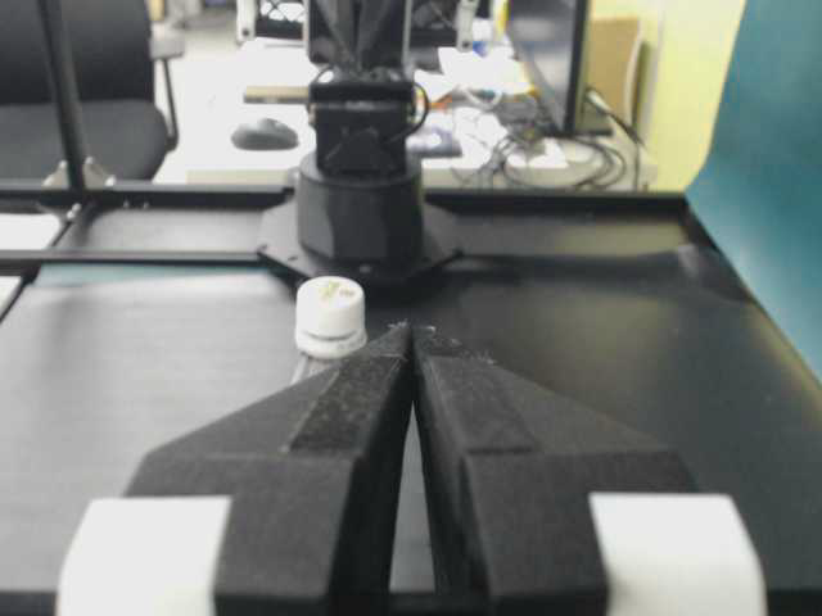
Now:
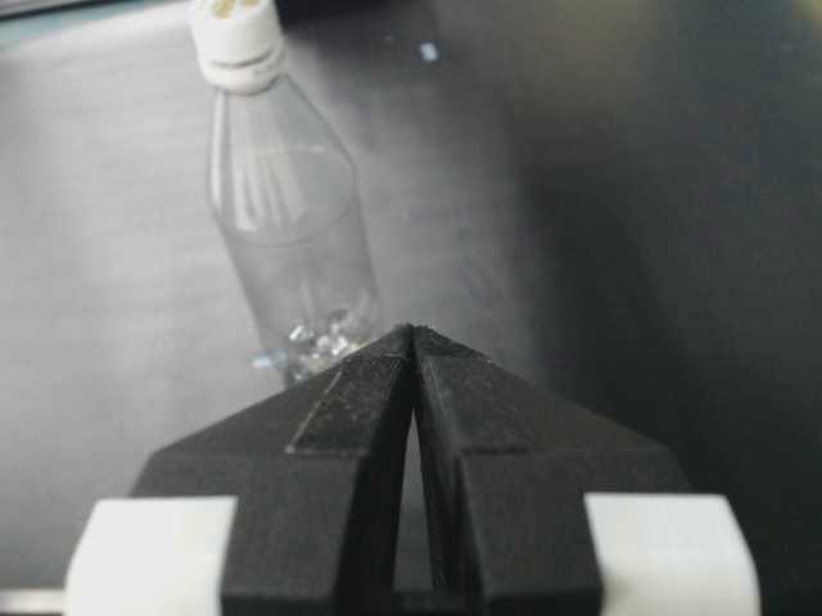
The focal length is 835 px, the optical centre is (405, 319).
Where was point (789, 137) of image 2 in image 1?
[769, 482]
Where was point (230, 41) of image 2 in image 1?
[325, 321]
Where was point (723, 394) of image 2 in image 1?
out of view
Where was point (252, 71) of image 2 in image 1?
[337, 345]
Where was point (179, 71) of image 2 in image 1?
[240, 334]
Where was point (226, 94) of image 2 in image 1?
[309, 358]
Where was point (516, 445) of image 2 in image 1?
on the gripper
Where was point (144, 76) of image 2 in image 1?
[209, 333]
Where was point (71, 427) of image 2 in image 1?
out of view
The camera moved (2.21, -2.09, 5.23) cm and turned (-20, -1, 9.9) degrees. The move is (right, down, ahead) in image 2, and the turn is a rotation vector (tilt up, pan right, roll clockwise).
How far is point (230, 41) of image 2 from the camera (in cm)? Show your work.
In image 1: (325, 321)
Lens distortion: small
Corrected for the turn = (325, 321) rotated by (20, 1, -9.9) degrees = (311, 33)
Shift in x = 311 - 230 = 81 px
Pixels from centre = 311 - 405 = -94 px
Depth = (focal length * move right - pixels from centre * move ahead) / shift = (835 * 2.21 - (-94) * 5.23) / 81 = (1845.35 - (-491.62)) / 81 = 2336.97 / 81 = 28.9 cm
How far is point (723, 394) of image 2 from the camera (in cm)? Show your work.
In image 1: out of view, so can't triangulate
Estimated depth ~ 37.4 cm
